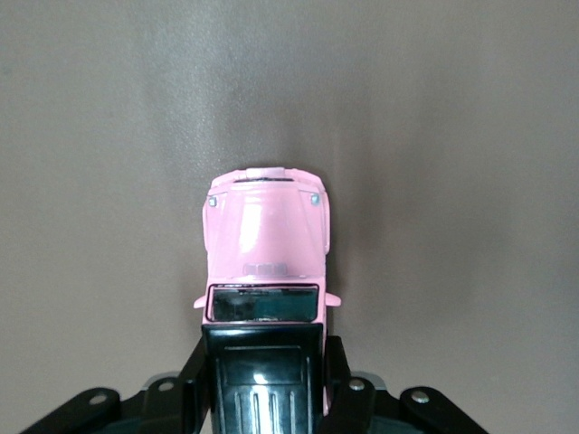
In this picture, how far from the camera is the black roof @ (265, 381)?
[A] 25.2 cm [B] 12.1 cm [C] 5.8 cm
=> [B] 12.1 cm
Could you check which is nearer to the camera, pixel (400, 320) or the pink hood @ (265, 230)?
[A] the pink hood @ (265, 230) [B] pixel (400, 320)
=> [A] the pink hood @ (265, 230)
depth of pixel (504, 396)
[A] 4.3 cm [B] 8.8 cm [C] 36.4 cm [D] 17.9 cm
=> [D] 17.9 cm
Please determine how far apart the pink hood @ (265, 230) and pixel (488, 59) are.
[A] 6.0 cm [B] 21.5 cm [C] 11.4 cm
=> [C] 11.4 cm
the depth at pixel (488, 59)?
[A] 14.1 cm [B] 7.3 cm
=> [A] 14.1 cm
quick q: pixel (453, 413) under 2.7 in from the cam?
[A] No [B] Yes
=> [A] No
